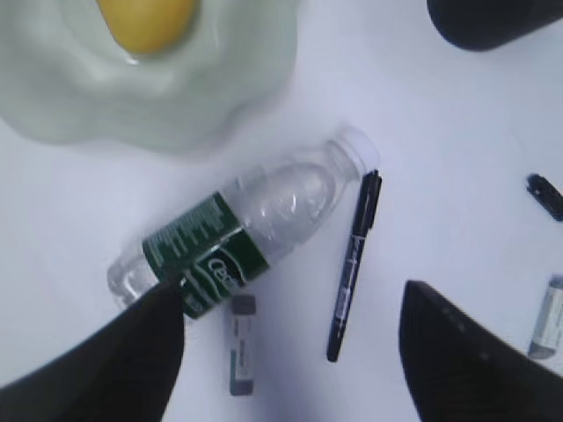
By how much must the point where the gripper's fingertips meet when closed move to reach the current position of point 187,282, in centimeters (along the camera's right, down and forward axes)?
(-5.3, 1.6, 11.4)

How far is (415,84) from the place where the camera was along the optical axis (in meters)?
0.31

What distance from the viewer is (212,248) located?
0.775 feet

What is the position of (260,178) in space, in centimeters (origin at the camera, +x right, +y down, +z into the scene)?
(-1.2, -1.0, 25.2)

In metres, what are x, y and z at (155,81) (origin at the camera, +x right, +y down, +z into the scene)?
(-0.081, -0.073, 0.280)

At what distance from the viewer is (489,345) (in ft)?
0.28

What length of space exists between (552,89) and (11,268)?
1.291ft

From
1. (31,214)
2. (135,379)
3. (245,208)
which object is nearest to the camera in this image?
(135,379)

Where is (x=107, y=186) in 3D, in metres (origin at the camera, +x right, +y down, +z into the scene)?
(-0.113, -0.005, 0.282)

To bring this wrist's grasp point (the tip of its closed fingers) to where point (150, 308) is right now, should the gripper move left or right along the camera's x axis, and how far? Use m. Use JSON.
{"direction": "left", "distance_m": 0.032}

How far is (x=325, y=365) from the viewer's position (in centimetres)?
31.0

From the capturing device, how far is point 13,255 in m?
0.28

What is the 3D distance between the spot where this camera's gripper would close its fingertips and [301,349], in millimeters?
201

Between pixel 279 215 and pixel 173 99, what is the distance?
10.8cm

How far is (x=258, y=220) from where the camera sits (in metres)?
0.24

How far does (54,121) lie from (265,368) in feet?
0.70

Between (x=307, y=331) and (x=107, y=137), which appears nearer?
(x=107, y=137)

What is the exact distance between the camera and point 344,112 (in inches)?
11.86

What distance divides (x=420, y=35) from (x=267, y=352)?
247mm

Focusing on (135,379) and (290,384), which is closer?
(135,379)

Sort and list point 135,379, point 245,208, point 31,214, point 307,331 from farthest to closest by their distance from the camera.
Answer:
point 307,331 > point 31,214 > point 245,208 > point 135,379

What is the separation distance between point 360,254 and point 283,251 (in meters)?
0.07

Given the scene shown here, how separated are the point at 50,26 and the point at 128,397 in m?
0.26

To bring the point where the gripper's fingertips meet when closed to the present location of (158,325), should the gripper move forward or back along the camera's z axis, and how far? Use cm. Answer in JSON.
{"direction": "back", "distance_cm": 2.2}

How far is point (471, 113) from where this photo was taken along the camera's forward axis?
315 mm

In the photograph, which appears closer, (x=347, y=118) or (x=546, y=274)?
(x=347, y=118)

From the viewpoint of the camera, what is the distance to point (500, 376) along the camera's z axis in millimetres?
73
